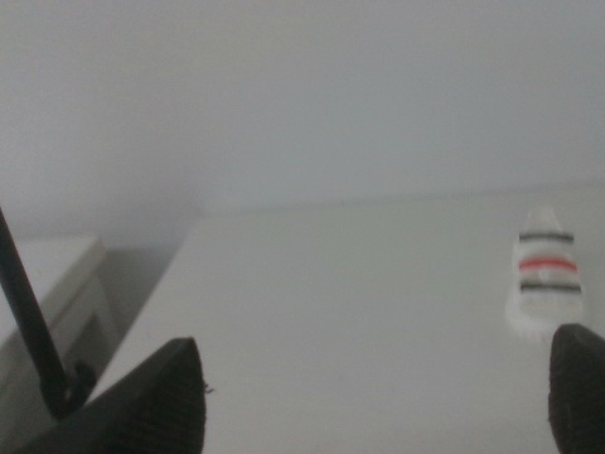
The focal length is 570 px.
Operator: Hooking the shoe and towing it rightward across the picture would take it which way, toward the centre or away from the centre?
Robot: away from the centre
Operator: Which side should I shove the shoe from, right or left, so it slides out of the frame across the more distant side edge?
Robot: right
